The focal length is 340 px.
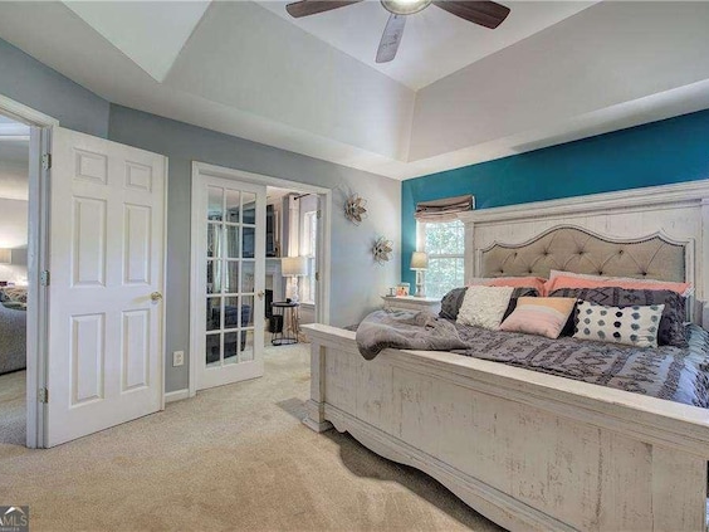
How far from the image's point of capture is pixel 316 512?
1541mm

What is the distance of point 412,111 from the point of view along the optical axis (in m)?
3.70

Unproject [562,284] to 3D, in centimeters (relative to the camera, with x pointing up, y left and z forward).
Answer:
(-15, -165, 272)

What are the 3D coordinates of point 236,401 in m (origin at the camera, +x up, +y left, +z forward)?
(-1.12, 0.97, 2.83)

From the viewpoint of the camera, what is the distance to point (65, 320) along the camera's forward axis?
2173mm

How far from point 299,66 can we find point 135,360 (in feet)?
8.58

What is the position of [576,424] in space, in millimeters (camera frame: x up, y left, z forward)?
(-560, -784, 1216)

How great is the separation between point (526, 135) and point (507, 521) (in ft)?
9.69

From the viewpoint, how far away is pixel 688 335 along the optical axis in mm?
2083

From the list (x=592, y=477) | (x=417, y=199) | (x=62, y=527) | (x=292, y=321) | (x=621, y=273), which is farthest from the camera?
(x=292, y=321)

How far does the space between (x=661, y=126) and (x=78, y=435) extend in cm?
483

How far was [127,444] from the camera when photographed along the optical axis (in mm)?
2137

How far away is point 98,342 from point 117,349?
0.13m

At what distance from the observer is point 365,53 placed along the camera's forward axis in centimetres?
299

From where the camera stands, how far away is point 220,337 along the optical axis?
3.26 meters

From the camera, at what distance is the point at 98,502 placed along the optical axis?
160 cm

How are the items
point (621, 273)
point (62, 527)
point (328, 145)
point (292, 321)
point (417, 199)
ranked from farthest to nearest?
point (292, 321), point (417, 199), point (328, 145), point (621, 273), point (62, 527)

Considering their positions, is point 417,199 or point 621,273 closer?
point 621,273

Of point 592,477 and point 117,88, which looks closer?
point 592,477

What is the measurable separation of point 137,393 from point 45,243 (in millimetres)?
1189

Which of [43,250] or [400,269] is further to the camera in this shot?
[400,269]

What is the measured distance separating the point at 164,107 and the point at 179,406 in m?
2.36

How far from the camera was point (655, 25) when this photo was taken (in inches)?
87.2
